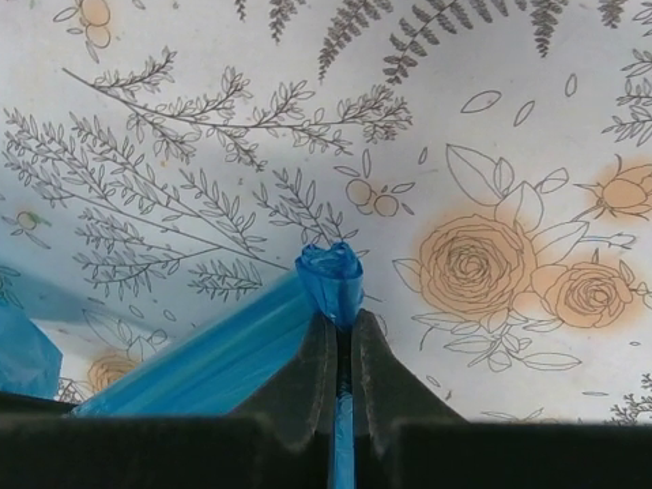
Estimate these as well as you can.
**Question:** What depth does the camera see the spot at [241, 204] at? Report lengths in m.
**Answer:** 0.198 meters from the camera.

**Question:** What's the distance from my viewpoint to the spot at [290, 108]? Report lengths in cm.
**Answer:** I'd say 17.8 centimeters.

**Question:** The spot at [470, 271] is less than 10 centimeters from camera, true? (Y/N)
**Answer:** N

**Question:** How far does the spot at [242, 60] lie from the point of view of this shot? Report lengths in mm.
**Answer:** Around 175 millimeters.

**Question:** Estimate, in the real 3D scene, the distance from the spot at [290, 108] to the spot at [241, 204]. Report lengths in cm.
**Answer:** Best guess: 4.1 centimeters.

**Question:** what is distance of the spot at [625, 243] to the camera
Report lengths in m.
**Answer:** About 0.170 meters from the camera.

